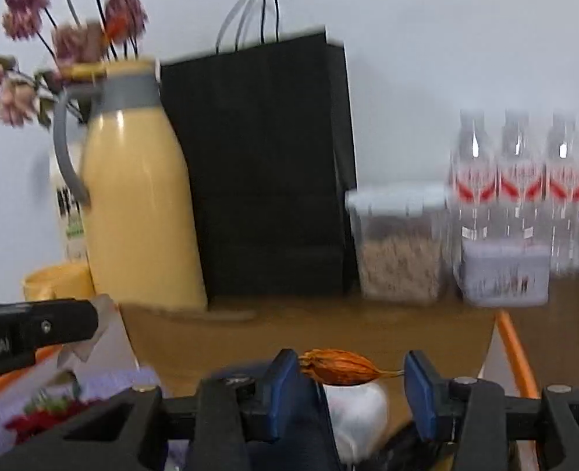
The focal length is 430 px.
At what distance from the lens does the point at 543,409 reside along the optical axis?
7.6 cm

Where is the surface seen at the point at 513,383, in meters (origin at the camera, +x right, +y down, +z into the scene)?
(0.121, 0.081, 0.204)

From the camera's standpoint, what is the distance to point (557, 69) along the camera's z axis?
1.563 ft

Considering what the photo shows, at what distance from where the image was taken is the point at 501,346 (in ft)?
0.806

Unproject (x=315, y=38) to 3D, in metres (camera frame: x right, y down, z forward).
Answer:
(0.024, -0.228, 0.464)

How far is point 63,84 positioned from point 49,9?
1.300 feet

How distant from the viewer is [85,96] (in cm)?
42.5

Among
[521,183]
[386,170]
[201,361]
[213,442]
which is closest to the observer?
[213,442]

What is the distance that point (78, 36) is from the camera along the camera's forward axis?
1.534ft

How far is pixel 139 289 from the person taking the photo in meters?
0.464

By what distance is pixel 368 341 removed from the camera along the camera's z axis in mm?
305

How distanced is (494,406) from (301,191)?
0.455 meters

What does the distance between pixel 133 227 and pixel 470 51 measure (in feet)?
1.573

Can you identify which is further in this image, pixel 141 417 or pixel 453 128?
pixel 453 128

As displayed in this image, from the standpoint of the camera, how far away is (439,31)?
1.708ft

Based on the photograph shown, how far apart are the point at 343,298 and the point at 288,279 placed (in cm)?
7.3

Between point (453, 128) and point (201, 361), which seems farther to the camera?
point (453, 128)

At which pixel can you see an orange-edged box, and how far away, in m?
(517,350), 0.215 m

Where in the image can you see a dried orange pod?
[345, 366]
